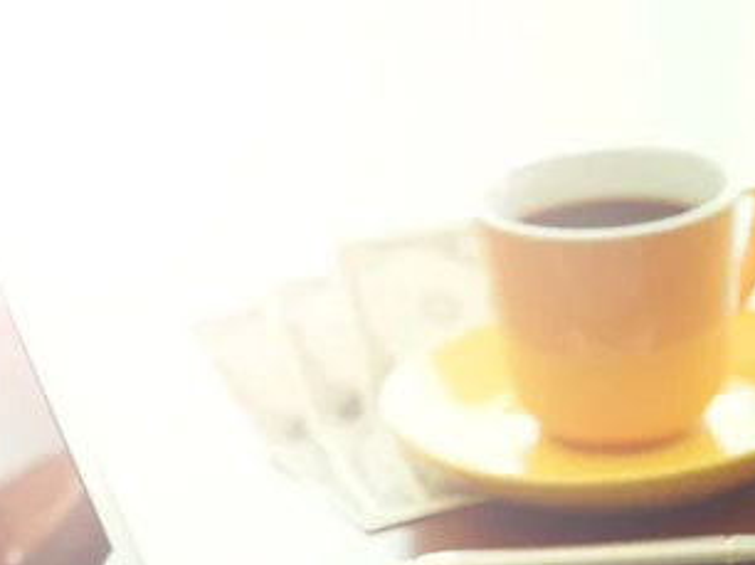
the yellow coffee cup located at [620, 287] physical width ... 3.2 in.
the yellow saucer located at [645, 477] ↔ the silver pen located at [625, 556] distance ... 1.1 in.
